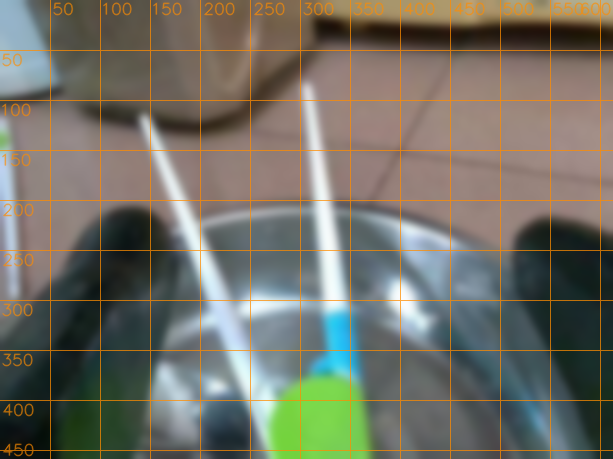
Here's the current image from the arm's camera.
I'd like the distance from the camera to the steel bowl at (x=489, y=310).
5.8 inches

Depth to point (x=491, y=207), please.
8.3 inches

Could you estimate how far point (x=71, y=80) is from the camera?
11.1 inches

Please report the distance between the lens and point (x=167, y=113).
10.5 inches

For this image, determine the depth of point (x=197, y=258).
6.6 inches

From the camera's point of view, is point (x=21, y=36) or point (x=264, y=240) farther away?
Point (x=21, y=36)

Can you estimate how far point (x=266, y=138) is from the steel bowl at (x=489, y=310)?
5.9 inches

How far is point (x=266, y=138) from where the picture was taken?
10.5 inches

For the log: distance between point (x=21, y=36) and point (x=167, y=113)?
4.0 inches

